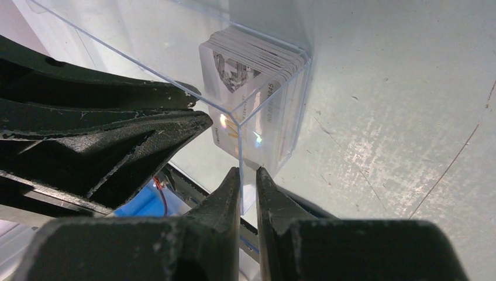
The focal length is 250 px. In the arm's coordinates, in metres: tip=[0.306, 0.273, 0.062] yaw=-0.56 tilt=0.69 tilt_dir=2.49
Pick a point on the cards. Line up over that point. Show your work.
Cards: at (245, 76)
Spot straight below the gripper: (269, 150)
Error right in the picture ≈ -0.016 m
Error up in the picture ≈ 0.049 m
Picture right, in the arm's axes = (cos(yaw), sin(yaw)) = (cos(-0.56), sin(-0.56)) = (0.847, -0.531)
Picture up, in the arm's axes = (-sin(yaw), cos(yaw)) = (0.531, 0.847)
Move = error right × picture right + error up × picture up = -0.016 × (0.847, -0.531) + 0.049 × (0.531, 0.847) = (0.012, 0.050) m
Goal = tip + move = (0.306, 0.273) + (0.012, 0.050) = (0.318, 0.323) m
Distance to move = √(0.012² + 0.050²) = 0.051 m
Already lined up (within 0.02 m)? 0.051 ≥ 0.02, so no
